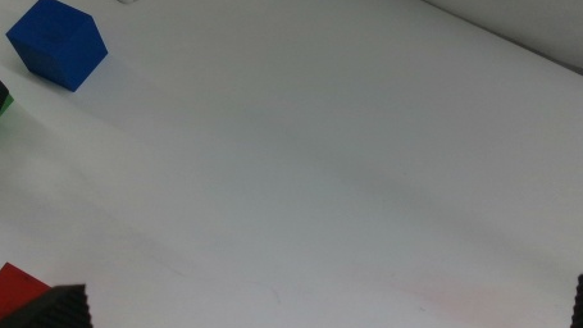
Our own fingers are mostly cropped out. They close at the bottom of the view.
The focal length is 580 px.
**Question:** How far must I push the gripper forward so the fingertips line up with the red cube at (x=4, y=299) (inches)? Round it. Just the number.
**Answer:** 9

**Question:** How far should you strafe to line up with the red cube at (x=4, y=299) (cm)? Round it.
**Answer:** left: 22

